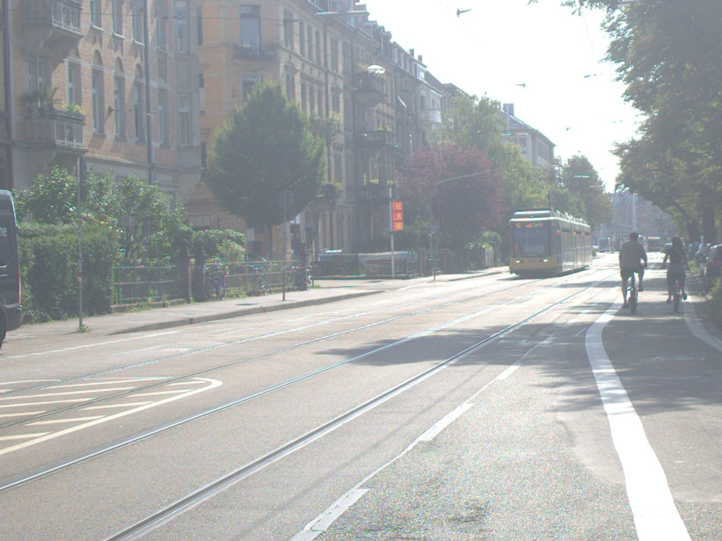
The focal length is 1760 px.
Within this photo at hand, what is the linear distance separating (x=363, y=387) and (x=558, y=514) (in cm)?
904

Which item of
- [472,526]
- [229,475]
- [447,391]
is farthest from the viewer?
[447,391]

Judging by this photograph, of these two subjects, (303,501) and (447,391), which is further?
(447,391)

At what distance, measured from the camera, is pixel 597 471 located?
11338mm

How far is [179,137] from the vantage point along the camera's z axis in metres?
71.2

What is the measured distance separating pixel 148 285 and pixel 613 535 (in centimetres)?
3840

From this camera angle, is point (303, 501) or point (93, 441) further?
point (93, 441)

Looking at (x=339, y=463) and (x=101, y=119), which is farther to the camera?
(x=101, y=119)

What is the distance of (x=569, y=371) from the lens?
788 inches

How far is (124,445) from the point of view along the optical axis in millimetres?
13776

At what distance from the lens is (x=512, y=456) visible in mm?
12122

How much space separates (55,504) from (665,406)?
257 inches

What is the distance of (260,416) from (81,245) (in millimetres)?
25885

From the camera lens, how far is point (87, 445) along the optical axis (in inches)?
537

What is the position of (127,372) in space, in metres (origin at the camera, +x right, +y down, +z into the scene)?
(-2.94, 1.27, 22.18)

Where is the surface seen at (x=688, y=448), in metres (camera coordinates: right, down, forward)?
(2.29, 1.24, 12.33)

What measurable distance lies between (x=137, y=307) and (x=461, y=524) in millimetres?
35704

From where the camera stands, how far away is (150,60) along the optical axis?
6728cm

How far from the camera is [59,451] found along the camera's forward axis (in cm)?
1347

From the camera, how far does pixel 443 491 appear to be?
34.6ft

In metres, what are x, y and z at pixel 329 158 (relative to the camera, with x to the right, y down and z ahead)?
(-1.37, -4.87, 76.72)

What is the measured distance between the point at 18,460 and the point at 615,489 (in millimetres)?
4629

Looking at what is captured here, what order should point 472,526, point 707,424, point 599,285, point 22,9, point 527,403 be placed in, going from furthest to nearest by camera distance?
point 22,9, point 599,285, point 527,403, point 707,424, point 472,526
